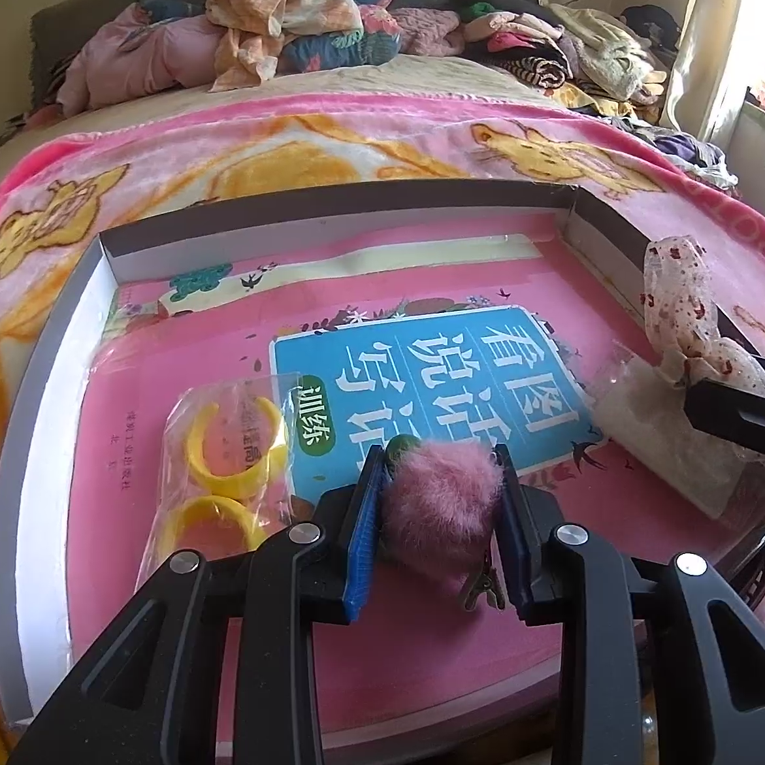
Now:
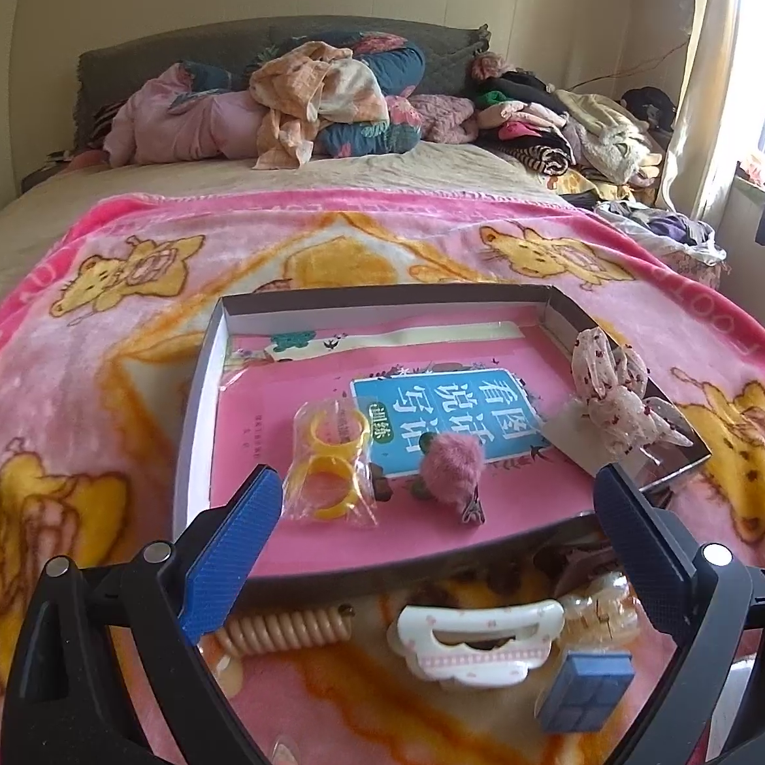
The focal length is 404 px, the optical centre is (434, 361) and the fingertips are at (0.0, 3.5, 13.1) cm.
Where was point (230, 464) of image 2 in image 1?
[90, 503]
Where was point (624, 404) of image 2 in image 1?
[734, 358]
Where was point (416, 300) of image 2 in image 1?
[382, 205]
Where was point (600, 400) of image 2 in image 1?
[701, 349]
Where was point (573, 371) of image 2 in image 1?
[649, 298]
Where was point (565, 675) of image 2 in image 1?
out of view
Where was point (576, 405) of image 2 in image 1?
[639, 366]
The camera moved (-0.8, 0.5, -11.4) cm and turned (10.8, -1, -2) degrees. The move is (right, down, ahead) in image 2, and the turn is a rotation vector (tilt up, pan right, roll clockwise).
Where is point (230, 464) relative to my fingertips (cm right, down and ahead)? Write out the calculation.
In image 1: (90, 503)
Lens distortion: too large to triangulate
Estimated depth ≈ 20.6 cm
Right of the camera ≈ -11.8 cm
Down from the camera ≈ 6.0 cm
Offset = (right, down, depth) - fingertips = (-11.8, 6.0, 20.6) - (0.0, 3.5, 13.1) = (-11.8, 2.5, 7.5) cm
Between the fingers? no
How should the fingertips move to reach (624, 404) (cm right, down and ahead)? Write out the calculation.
In image 1: (734, 358)
Lens distortion: too large to triangulate
Estimated depth ≈ 21.6 cm
Right of the camera ≈ 11.1 cm
Down from the camera ≈ 2.5 cm
Offset = (right, down, depth) - fingertips = (11.1, 2.5, 21.6) - (0.0, 3.5, 13.1) = (11.1, -1.0, 8.5) cm
Between the fingers? no
